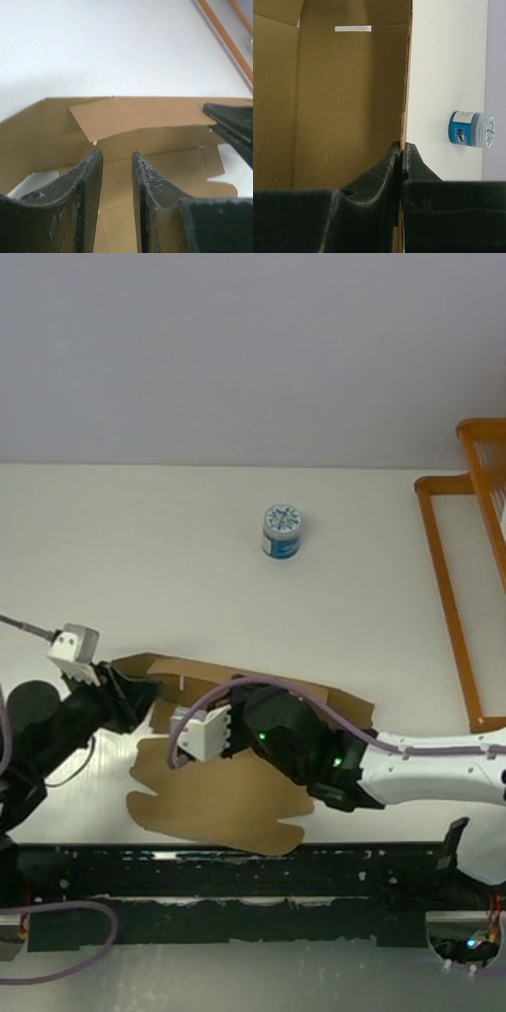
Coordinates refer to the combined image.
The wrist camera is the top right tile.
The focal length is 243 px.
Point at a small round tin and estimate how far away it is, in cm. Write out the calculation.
Pixel: (470, 129)
Endpoints: (448, 126), (494, 132)
Apparent span = √((494 - 448)² + (132 - 126)²) = 46 px
Physical span ≈ 8.3 cm
Depth = focal length × physical span / apparent span = 243 × 8.3 / 46 = 43.8 cm
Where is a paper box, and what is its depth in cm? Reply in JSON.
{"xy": [312, 96], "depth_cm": 19.7}
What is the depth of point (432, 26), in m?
0.36
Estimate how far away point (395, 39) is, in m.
0.18
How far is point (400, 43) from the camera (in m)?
0.18
